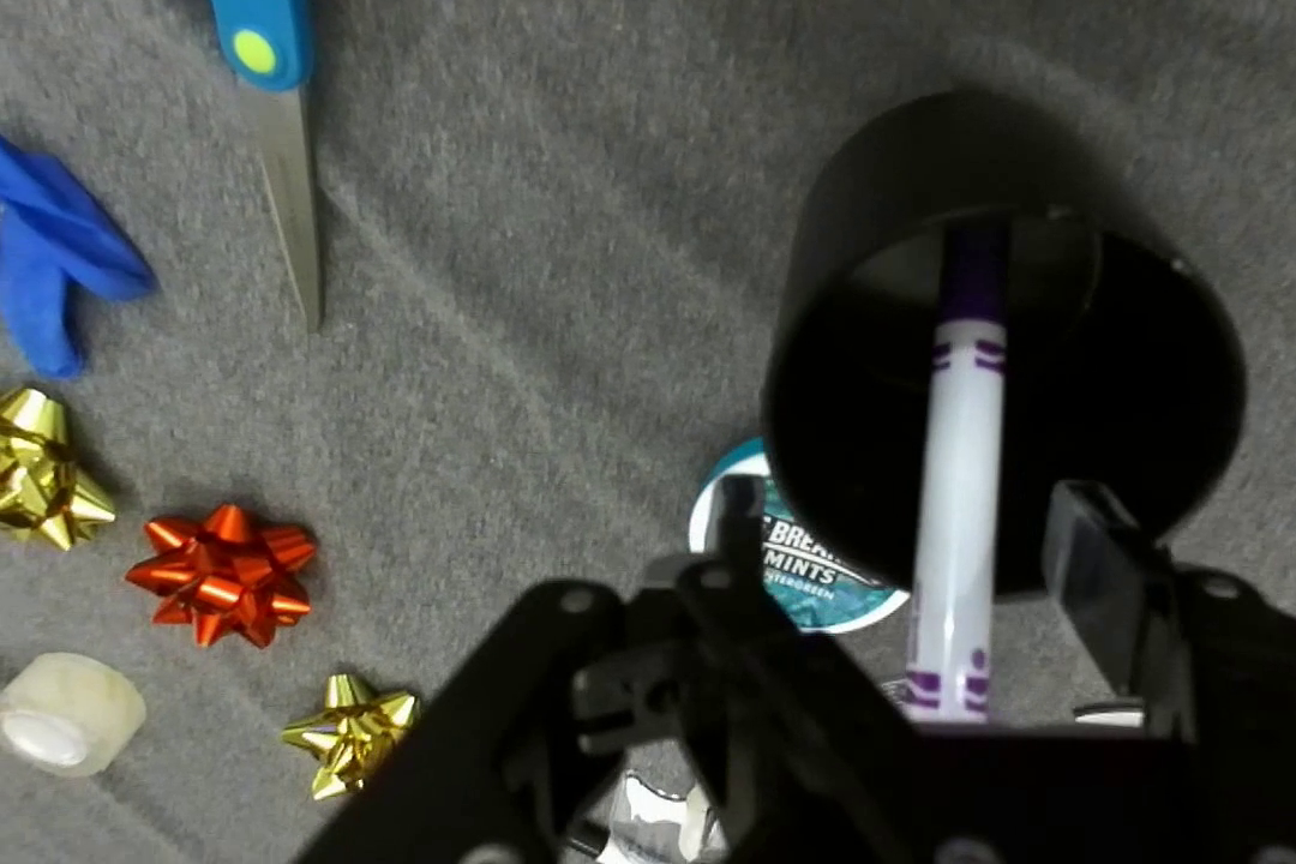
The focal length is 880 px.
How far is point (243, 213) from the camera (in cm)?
26.5
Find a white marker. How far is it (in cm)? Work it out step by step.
Pixel: (964, 439)
Edge pixels: (923, 469), (998, 473)
Size in pixels = sqrt((998 - 923)^2 + (473 - 469)^2) = 75 px
True size ≈ 1.5 cm
Depth = focal length * true size / size in pixels = 880 * 1.5 / 75 = 17.6 cm
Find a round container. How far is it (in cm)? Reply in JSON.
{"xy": [1123, 379], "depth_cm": 19.4}
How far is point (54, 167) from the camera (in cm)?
26.3
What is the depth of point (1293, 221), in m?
0.230
